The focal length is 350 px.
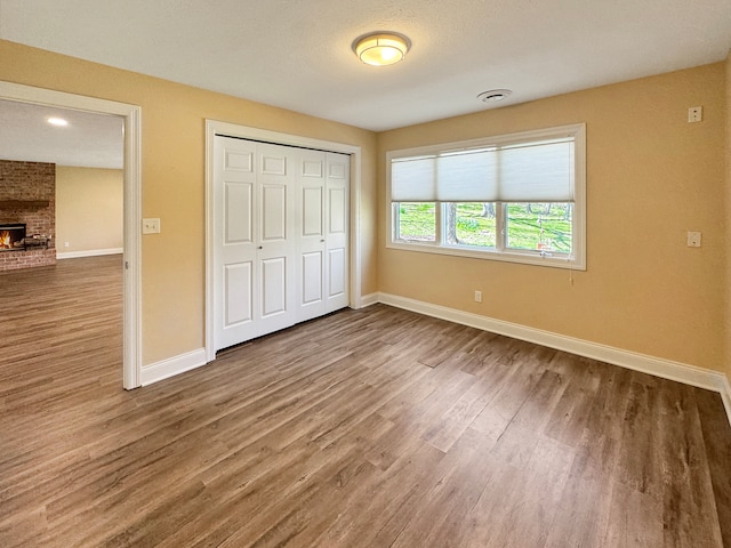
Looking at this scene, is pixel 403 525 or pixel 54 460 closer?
pixel 403 525

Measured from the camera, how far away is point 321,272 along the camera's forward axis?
4.55 metres

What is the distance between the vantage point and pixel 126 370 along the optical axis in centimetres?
280

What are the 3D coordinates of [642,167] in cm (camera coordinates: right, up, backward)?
(231, 89, -295)

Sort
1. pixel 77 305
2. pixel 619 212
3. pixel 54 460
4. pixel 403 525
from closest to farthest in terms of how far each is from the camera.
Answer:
pixel 403 525 → pixel 54 460 → pixel 619 212 → pixel 77 305

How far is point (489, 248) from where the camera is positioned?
409 cm

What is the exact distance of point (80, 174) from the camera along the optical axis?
29.8 ft

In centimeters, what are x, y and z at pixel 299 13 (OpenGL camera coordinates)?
(-36, 145, -196)

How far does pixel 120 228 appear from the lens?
10070 millimetres

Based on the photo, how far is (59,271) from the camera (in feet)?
24.1

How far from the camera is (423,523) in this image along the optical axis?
1.59 meters

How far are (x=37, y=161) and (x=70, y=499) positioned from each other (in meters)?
9.23

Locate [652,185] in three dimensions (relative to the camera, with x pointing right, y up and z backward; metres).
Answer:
(2.37, 0.73, -2.91)

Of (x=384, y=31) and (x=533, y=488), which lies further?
(x=384, y=31)

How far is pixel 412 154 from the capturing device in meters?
4.57

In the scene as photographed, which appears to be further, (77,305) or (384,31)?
(77,305)

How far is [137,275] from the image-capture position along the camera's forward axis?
110 inches

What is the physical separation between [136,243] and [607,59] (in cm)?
380

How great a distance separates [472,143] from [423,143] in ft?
2.29

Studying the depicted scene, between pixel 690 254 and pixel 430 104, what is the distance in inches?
103

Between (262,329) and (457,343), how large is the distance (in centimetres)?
212

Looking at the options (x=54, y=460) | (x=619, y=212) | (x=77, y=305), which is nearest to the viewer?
(x=54, y=460)

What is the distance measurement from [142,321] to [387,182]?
3398 mm
